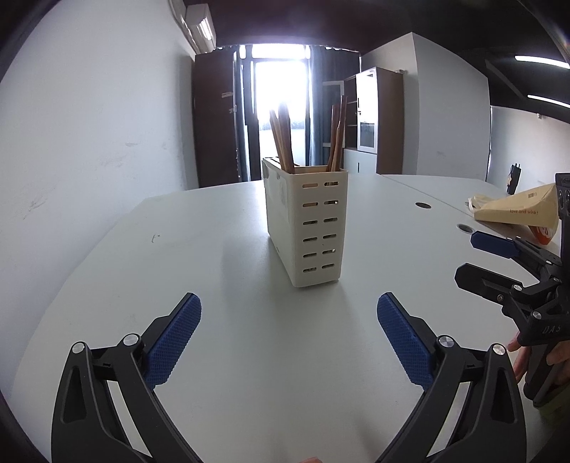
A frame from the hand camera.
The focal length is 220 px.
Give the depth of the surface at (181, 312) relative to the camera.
approx. 8 centimetres
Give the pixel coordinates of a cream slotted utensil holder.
(306, 228)
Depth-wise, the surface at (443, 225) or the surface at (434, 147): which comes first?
the surface at (443, 225)
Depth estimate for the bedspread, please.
No bedspread in view, so I can't say.
